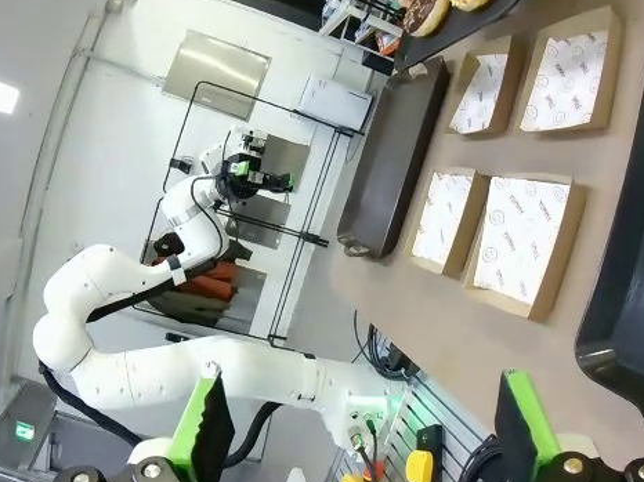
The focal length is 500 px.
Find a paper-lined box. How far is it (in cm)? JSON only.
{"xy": [452, 203], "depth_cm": 68.6}
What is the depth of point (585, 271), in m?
0.442
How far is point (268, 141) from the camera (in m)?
4.138
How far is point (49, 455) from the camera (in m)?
3.535
